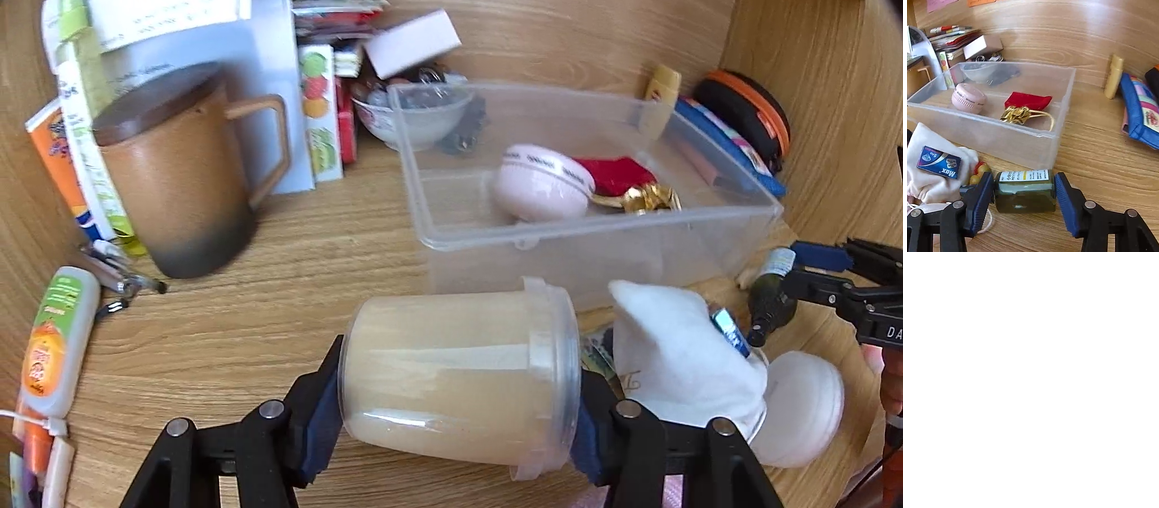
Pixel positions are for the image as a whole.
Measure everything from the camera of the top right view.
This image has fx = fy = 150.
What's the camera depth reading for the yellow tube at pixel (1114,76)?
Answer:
Estimated at 26.7 centimetres.
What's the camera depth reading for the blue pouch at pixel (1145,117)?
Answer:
Estimated at 17.4 centimetres.
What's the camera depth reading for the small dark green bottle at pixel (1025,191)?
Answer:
Estimated at 10.7 centimetres.
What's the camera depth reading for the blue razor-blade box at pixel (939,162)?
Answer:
Estimated at 13.5 centimetres.
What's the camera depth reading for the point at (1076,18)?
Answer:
Estimated at 25.6 centimetres.
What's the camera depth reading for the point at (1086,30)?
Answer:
Estimated at 26.7 centimetres.
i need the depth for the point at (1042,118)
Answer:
Roughly 25.0 centimetres.
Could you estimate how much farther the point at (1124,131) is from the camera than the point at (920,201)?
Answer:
The point at (1124,131) sits 9.7 centimetres further back.
